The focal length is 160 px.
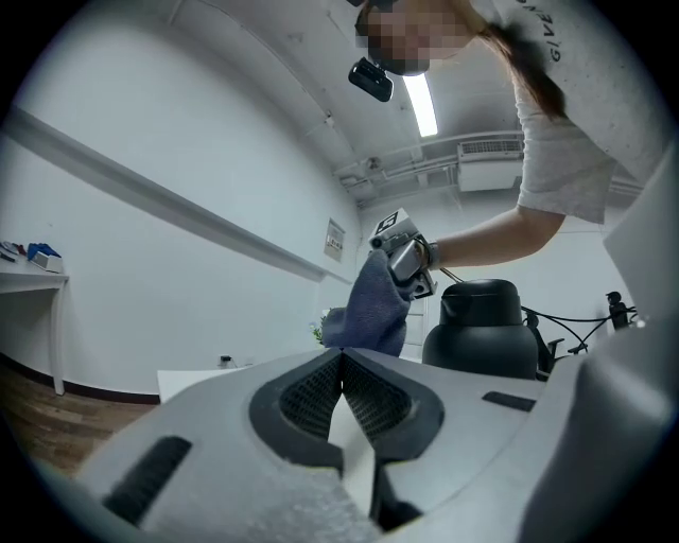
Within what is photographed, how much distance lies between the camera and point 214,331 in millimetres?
1080

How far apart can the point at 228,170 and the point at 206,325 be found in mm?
1288

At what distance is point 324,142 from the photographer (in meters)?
2.02

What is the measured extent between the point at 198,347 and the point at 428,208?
11.511ft

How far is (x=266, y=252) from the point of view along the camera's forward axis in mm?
1538

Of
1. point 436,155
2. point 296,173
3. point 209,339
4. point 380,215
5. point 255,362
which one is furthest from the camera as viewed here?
point 380,215

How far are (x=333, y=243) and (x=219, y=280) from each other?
1.56m

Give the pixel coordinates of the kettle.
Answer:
[481,329]

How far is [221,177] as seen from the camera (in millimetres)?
1010

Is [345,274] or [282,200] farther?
[345,274]

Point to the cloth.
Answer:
[371,307]

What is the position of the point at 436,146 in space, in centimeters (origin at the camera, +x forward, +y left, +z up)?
(183.8, -144.6, 186.2)

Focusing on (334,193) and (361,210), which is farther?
(361,210)

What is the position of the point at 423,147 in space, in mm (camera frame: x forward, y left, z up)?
(1900, -1253, 1844)

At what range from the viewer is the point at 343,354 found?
0.326 feet

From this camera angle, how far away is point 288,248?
1.62m

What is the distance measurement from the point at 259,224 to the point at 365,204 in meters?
2.37

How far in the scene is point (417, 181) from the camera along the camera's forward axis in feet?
8.42

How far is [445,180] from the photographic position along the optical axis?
2350mm
